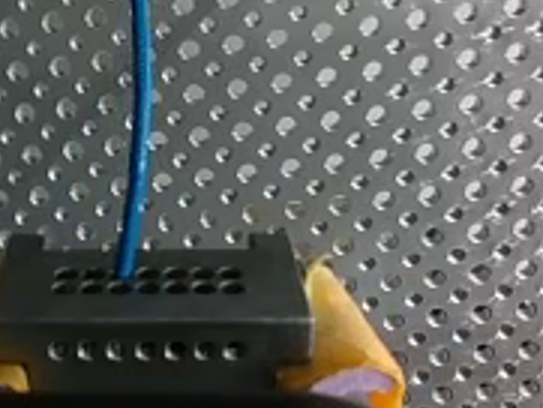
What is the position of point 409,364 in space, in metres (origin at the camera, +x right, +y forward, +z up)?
(0.065, 0.454, -0.077)

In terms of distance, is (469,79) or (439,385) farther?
(439,385)

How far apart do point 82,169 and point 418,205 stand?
0.512ft

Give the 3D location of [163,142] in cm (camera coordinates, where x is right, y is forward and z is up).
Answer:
(-5.0, 42.1, 2.9)

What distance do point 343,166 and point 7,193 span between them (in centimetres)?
15.9

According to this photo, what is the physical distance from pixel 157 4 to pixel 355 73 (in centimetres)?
9.3

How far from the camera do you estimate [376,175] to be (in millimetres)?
425

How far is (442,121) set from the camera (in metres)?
0.42

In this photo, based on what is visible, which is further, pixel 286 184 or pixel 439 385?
pixel 439 385

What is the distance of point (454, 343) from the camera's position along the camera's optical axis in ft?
1.48

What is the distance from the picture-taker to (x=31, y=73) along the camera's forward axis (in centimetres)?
40.3

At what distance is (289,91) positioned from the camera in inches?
16.19

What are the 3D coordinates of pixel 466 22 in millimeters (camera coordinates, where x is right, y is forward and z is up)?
(83, 406, 79)

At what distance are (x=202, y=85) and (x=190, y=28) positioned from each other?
1.04 inches

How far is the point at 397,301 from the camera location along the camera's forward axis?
444 mm

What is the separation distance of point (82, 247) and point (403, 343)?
0.16 meters

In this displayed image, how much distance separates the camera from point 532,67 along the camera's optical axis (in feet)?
1.36

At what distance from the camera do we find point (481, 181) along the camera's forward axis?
0.43m

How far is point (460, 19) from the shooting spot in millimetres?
408

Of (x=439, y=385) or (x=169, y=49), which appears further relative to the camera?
(x=439, y=385)

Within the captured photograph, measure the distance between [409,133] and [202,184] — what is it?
0.10m
